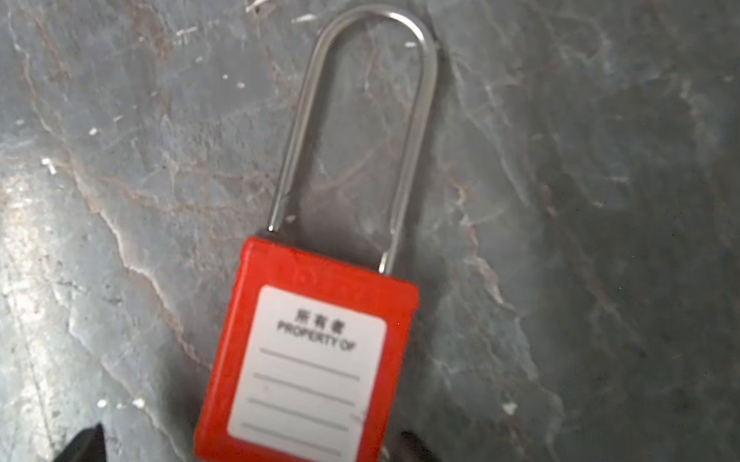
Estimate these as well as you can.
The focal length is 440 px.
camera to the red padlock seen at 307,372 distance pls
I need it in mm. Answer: 98 millimetres
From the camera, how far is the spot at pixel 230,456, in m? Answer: 0.095 metres
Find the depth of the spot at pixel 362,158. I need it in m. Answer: 0.116 metres
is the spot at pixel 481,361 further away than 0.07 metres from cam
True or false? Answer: True
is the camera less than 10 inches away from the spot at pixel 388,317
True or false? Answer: True
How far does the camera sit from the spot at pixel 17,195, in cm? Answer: 9.6 centimetres
